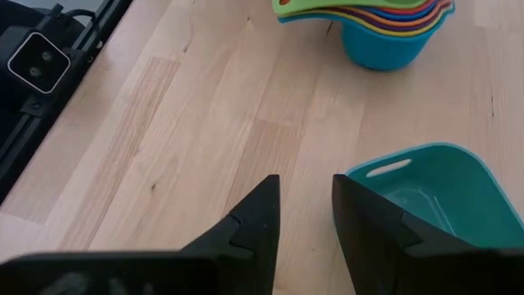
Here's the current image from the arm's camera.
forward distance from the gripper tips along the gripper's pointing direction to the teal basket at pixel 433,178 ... 4.0 inches
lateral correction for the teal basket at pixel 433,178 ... right
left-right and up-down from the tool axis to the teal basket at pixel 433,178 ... right: 4.0 inches, down: 1.9 inches
